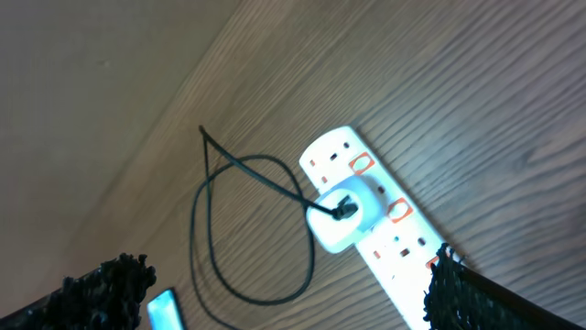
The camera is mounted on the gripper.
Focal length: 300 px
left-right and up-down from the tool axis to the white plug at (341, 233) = Right 1.7 inches, down 3.4 inches
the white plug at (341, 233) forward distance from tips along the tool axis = 5.3 inches
